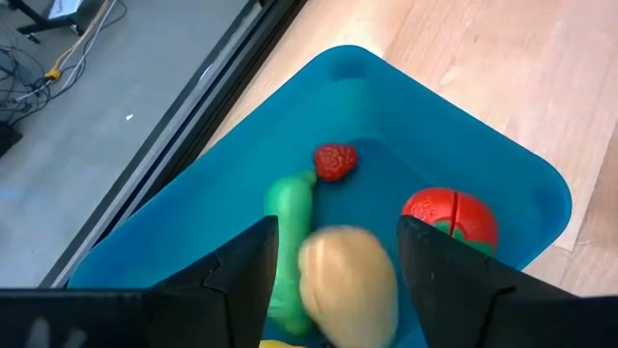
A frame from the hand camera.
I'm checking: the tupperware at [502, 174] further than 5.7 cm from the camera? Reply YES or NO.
YES
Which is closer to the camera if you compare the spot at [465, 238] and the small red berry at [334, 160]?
spot at [465, 238]
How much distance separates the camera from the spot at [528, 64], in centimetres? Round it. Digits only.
19
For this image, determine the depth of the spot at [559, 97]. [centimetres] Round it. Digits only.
18
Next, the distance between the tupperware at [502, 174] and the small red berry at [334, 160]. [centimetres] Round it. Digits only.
9
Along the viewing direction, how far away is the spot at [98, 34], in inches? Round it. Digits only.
91
